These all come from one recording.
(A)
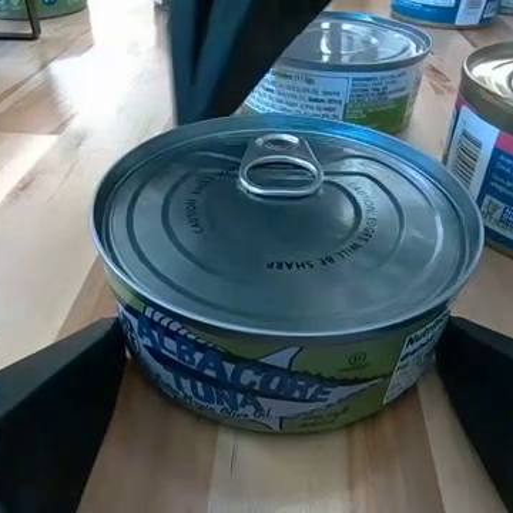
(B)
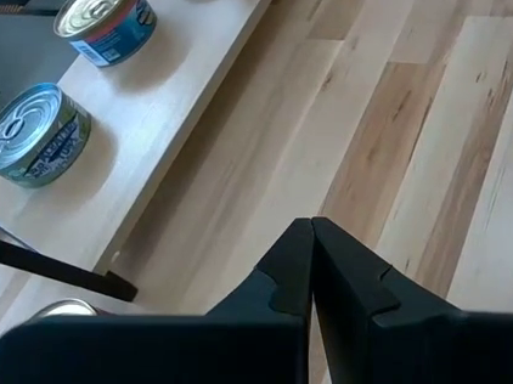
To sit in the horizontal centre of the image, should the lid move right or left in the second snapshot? right
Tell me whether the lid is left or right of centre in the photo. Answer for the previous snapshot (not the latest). right
